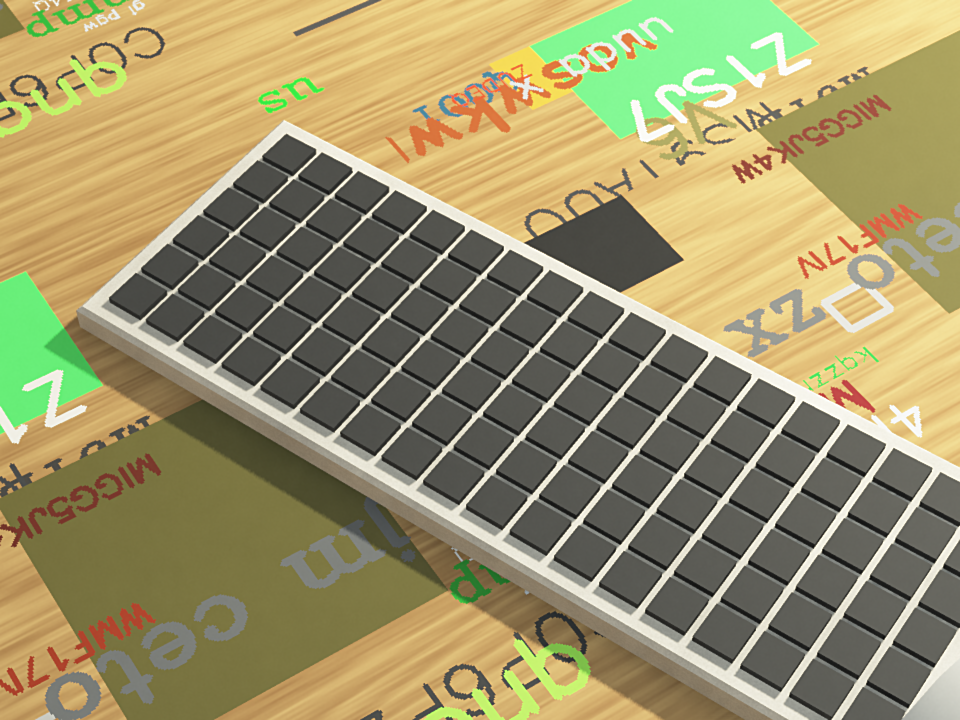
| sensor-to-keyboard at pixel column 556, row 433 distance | 73 centimetres |
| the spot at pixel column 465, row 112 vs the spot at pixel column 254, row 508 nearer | The spot at pixel column 254, row 508 |
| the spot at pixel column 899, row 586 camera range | 69 centimetres |
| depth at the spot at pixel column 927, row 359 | 77 centimetres |
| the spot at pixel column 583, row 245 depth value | 81 centimetres |
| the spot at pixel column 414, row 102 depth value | 86 centimetres |
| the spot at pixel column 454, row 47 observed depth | 89 centimetres |
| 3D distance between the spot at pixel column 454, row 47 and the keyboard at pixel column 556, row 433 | 23 centimetres |
